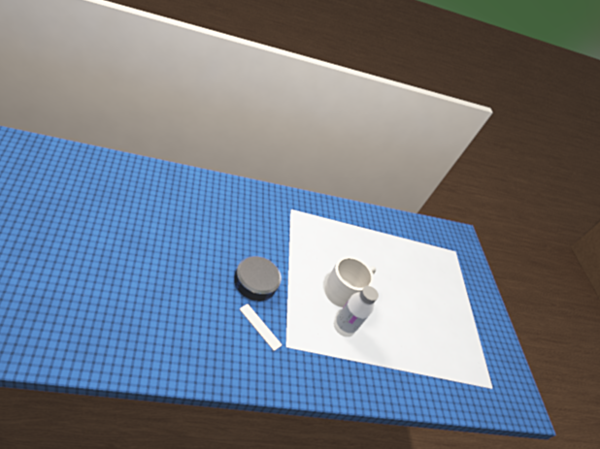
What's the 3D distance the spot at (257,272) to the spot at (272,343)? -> About 134mm
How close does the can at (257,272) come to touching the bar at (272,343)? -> About 10mm
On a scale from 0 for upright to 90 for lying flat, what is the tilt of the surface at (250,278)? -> About 89 degrees
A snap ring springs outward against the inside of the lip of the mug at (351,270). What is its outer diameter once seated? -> About 69mm
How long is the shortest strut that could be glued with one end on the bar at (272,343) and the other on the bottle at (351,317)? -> About 117mm
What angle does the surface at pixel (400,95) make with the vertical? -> About 0 degrees
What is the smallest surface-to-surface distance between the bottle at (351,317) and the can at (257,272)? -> About 123mm
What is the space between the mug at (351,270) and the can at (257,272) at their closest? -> About 96mm
